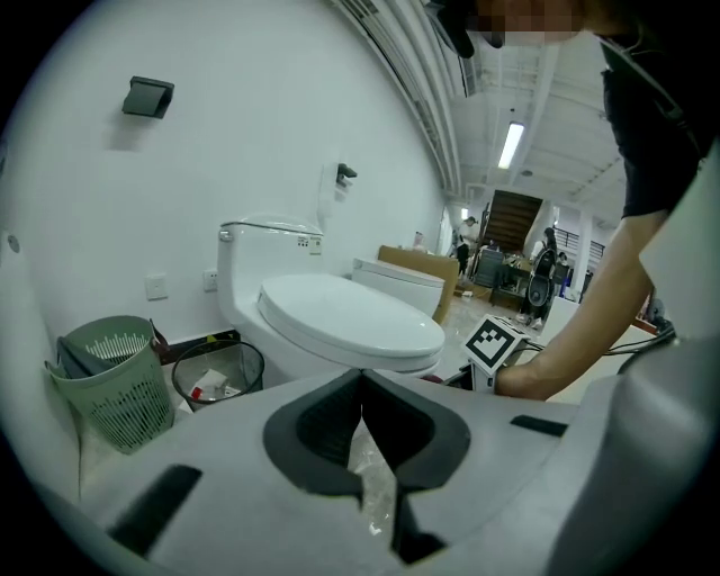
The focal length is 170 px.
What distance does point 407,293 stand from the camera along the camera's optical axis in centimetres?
110.8

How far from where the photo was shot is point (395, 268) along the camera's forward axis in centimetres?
123.5

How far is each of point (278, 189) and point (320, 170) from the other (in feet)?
1.085

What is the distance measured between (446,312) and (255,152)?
1.991 m

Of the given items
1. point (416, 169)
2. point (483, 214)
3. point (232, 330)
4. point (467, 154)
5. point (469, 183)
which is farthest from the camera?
point (483, 214)

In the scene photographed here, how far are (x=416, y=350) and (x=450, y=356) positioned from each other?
1.172 m

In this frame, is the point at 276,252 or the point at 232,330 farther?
the point at 232,330

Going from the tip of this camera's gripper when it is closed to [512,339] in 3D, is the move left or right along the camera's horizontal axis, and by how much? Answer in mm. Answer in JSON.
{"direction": "right", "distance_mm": 188}

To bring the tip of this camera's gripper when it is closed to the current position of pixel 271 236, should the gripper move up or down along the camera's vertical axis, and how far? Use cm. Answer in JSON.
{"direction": "up", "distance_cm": 22.6}

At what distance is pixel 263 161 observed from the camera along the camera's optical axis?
652 mm

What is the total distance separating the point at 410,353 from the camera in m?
0.254

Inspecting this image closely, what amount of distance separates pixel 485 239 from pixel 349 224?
15.820ft

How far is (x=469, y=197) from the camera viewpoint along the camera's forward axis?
3873 millimetres

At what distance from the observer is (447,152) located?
7.490ft

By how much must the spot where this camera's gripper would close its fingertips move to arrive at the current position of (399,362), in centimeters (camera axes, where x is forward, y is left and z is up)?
(14.4, -5.5, -6.5)

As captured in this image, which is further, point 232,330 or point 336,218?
point 336,218

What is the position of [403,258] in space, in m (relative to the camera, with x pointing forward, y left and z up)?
(1.707, -0.445, 0.313)

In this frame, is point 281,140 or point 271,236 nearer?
point 271,236

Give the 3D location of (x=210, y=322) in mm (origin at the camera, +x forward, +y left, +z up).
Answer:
(650, 715, -163)

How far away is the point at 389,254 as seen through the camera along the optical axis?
179.5 centimetres

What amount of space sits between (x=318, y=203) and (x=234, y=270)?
791 mm

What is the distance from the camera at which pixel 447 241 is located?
462.1 cm

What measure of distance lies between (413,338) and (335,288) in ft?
0.887

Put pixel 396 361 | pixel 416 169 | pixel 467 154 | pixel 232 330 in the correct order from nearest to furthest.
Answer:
pixel 396 361 → pixel 232 330 → pixel 416 169 → pixel 467 154

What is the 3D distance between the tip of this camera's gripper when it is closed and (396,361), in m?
0.163

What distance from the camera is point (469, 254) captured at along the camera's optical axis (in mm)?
3889

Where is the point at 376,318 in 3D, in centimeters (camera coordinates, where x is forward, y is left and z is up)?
(34.4, -3.3, -6.3)
